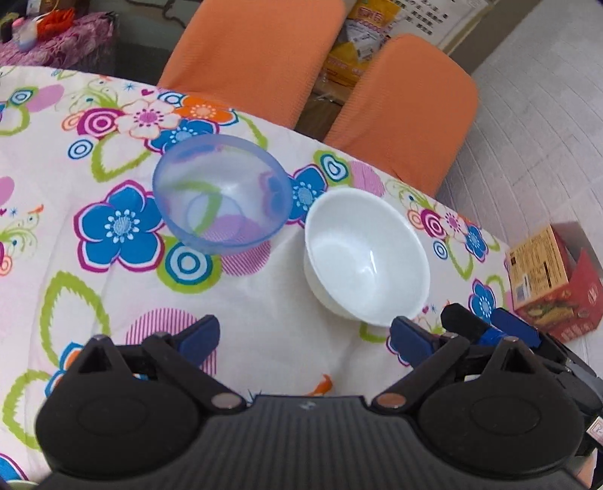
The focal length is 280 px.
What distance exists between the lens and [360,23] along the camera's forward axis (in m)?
0.743

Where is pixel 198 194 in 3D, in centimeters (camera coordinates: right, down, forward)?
(-9.4, -4.7, 21.9)

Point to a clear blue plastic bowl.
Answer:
(222,194)

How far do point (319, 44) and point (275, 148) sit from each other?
0.439m

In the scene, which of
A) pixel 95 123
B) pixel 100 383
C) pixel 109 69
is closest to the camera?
pixel 100 383

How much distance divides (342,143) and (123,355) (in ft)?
2.405

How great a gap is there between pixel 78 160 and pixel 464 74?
34.27 inches

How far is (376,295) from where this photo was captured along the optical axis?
0.246 m

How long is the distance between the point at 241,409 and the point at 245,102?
713mm

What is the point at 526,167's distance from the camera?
61.3 cm

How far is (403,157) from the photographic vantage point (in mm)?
755

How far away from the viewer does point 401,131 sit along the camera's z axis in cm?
70.3

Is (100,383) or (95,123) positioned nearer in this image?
(100,383)

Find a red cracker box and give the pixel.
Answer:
[552, 279]

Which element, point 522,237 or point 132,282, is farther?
point 522,237

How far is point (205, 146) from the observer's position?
19.6cm

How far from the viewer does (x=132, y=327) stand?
0.152 meters

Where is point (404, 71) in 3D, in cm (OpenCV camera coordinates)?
(24.1, -46.5, 59.3)

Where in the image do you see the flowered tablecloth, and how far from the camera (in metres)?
(264, 302), 0.203 metres

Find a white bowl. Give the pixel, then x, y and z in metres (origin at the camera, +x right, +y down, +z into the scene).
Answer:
[368, 258], at (0.054, 0.007, 0.264)

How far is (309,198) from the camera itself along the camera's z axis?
10.70 inches
